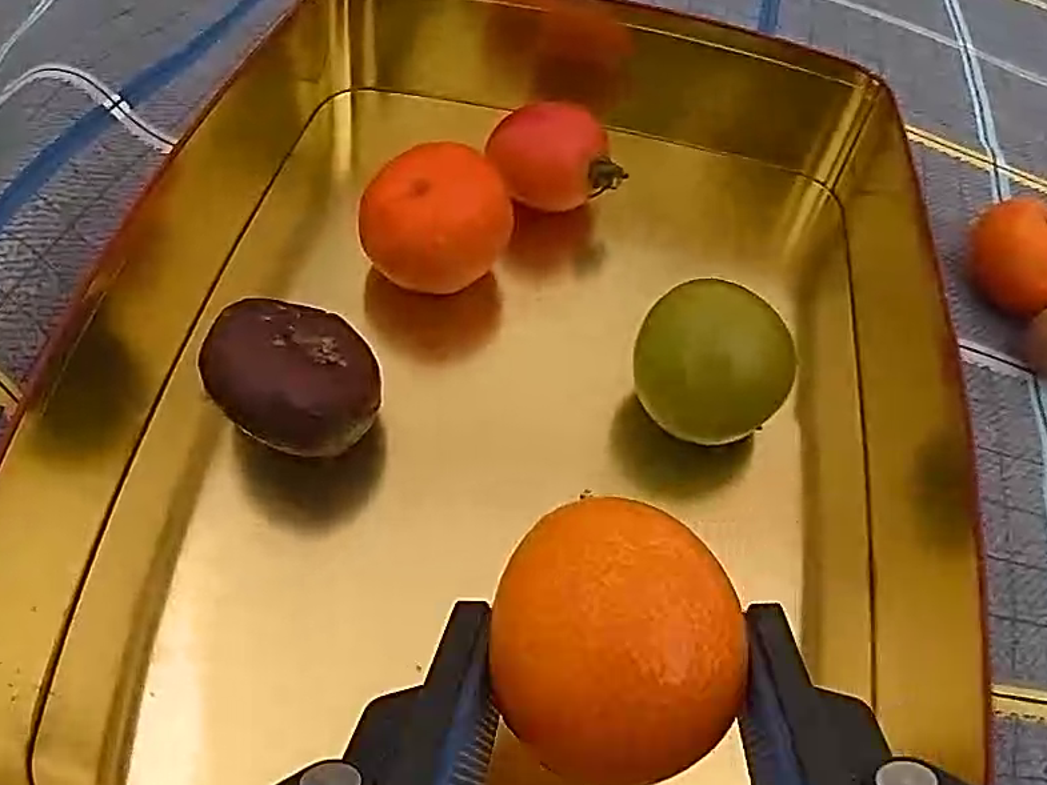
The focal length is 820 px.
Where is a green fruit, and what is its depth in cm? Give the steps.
Location: (715, 359)
Edge pixels: (651, 422), (770, 304)
Size in the image = sqrt((770 - 651)**2 + (422 - 304)**2) = 168 px
Actual size ~ 3.8 cm
Depth = focal length * actual size / size in the image = 820 * 3.8 / 168 = 18.5 cm
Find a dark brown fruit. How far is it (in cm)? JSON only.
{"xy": [290, 376], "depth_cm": 15.5}
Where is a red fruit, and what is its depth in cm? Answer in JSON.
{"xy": [552, 156], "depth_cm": 21.4}
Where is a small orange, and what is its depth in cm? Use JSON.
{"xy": [434, 217], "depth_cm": 18.9}
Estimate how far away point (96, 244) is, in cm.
19.1
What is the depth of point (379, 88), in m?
0.246
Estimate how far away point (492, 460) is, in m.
0.188
